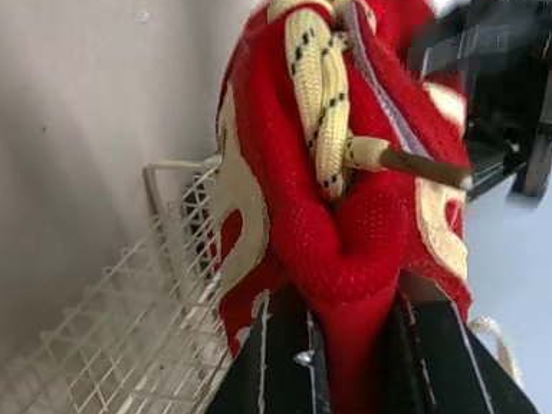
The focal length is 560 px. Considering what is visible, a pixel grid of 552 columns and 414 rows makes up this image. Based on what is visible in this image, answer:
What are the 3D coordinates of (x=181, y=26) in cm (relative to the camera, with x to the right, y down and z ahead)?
(-5.2, -9.8, 31.5)

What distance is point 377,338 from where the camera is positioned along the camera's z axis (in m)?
0.08

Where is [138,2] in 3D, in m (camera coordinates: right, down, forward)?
(-0.067, -0.099, 0.279)

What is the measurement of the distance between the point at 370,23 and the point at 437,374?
78 millimetres

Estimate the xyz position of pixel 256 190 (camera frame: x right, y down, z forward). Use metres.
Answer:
(-0.003, -0.003, 0.099)

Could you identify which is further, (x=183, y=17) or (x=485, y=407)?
(x=183, y=17)

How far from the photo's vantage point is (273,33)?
10.5 centimetres

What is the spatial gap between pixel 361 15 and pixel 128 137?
0.600 ft

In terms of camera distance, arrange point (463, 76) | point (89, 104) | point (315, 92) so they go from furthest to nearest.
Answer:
point (89, 104)
point (463, 76)
point (315, 92)

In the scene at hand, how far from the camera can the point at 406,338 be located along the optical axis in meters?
0.07

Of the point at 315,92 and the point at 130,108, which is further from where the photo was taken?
the point at 130,108

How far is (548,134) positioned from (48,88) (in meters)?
0.19

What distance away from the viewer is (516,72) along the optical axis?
0.20m

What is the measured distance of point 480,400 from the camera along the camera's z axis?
0.06 metres

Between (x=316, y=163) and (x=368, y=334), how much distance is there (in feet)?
0.10

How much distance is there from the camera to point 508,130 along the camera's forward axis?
0.21m

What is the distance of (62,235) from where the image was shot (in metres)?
0.24

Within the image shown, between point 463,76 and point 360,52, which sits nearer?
point 360,52

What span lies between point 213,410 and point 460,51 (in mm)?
138

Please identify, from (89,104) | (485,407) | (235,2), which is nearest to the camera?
(485,407)

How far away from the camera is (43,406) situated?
0.23 meters

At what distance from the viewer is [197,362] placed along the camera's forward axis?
0.34m

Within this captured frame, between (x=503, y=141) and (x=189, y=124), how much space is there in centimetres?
17.8
